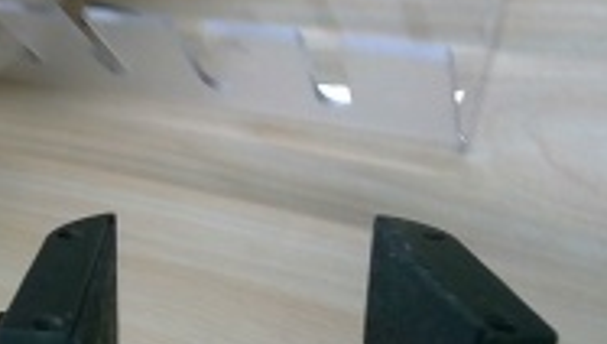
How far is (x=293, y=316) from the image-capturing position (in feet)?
0.743

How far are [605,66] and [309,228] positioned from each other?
9.9 centimetres

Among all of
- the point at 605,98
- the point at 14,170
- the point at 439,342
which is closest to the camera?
the point at 439,342

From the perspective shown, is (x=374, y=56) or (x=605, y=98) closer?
(x=374, y=56)

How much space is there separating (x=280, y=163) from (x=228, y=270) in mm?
41

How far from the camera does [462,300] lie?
79 millimetres

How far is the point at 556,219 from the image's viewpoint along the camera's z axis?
0.715 ft

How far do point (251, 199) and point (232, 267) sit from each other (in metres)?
0.024

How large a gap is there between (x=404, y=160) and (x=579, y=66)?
57 millimetres

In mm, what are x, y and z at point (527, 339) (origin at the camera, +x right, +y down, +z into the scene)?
(22, 17, 73)

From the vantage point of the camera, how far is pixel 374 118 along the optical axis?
22.8 cm

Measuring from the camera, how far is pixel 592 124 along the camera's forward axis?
0.736 feet

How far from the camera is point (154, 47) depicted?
0.722 ft

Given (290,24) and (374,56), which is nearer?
(374,56)

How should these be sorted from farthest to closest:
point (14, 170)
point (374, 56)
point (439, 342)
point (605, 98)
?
1. point (14, 170)
2. point (605, 98)
3. point (374, 56)
4. point (439, 342)

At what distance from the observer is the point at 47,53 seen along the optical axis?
0.810 feet

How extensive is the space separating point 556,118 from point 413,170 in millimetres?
43

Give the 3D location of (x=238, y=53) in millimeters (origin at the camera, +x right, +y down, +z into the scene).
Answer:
(-20, -35, 211)

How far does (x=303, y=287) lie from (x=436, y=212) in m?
0.047

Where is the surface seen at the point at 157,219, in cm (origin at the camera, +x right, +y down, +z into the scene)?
(-5.3, 1.7, 25.0)

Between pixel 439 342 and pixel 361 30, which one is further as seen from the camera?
pixel 361 30

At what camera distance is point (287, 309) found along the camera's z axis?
0.748 ft

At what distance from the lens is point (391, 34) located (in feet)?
0.814
